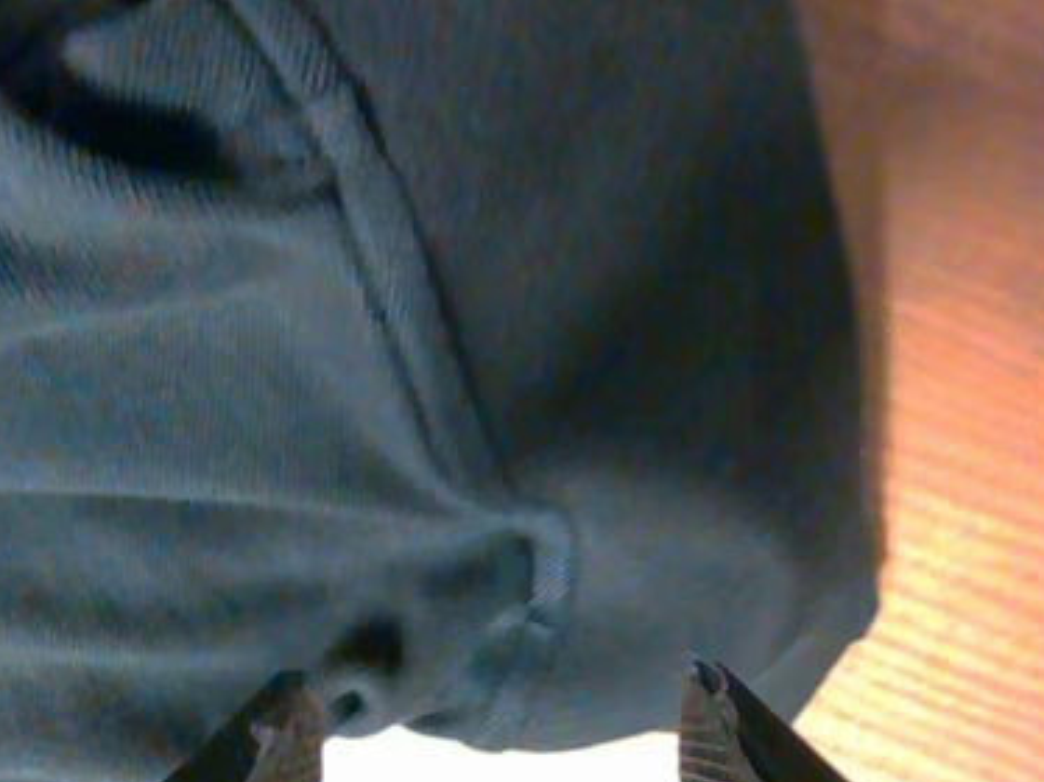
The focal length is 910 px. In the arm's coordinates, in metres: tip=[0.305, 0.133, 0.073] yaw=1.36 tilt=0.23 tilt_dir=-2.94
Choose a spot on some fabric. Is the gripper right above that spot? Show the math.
Fabric: pixel (233, 328)
Where the gripper would land: (534, 500)
Offset right in the picture: about -0.058 m
Offset up in the picture: about 0.031 m
Picture right, in the arm's axes = (cos(yaw), sin(yaw)) = (cos(1.36), sin(1.36)) = (0.209, 0.978)
Picture up, in the arm's axes = (-sin(yaw), cos(yaw)) = (-0.978, 0.209)
Move = offset right * picture right + offset up * picture up = -0.058 * (0.209, 0.978) + 0.031 * (-0.978, 0.209) = (-0.042, -0.050) m
Goal = tip + move = (0.305, 0.133) + (-0.042, -0.050) = (0.263, 0.083) m
Distance to move = sqrt((-0.042)^2 + (-0.050)^2) = 0.065 m
Lined up (within 0.02 m)? 0.065 >= 0.02, so no
